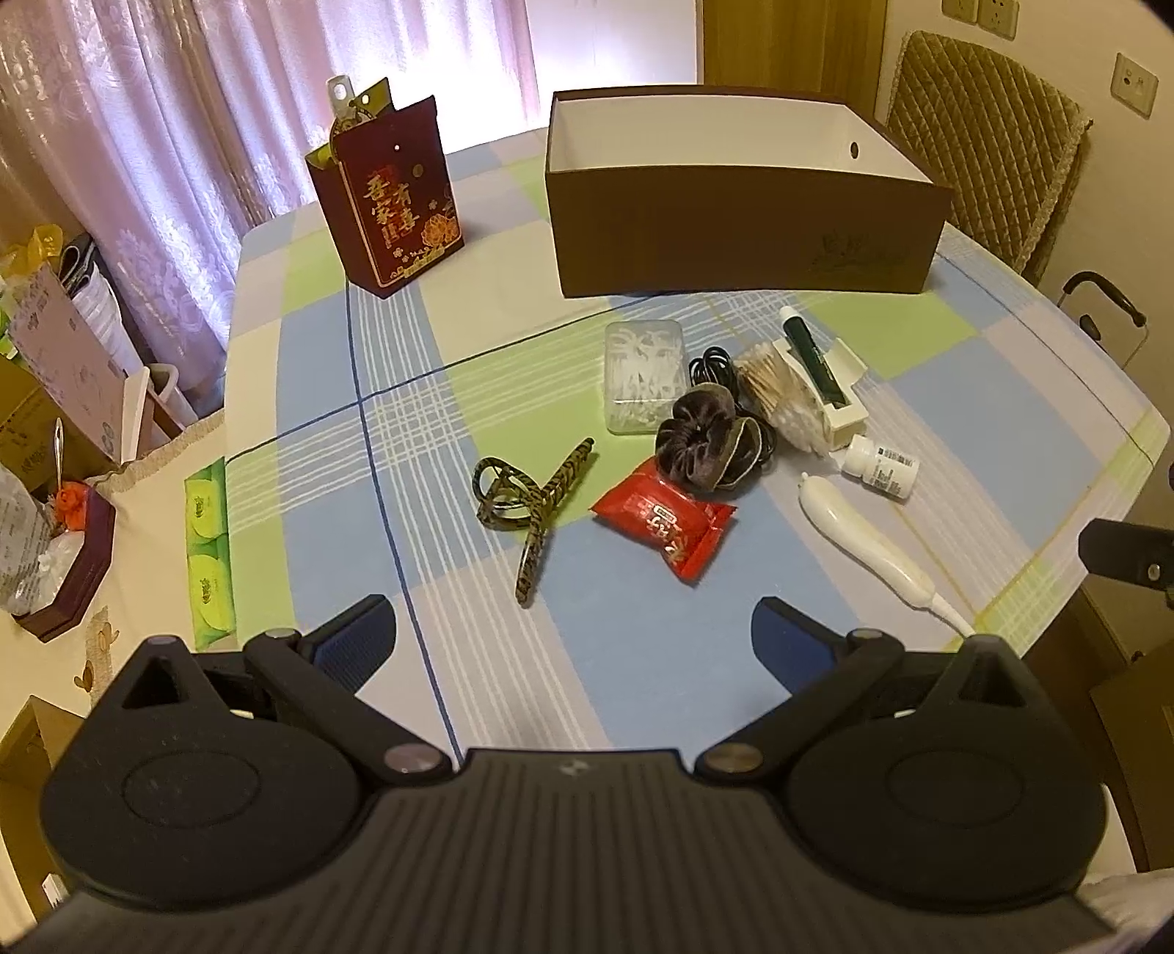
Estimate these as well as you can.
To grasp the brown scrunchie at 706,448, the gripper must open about 2.1 inches.
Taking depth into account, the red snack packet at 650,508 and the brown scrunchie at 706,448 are 1.8 inches apart.
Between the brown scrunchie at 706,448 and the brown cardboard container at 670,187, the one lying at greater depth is the brown cardboard container.
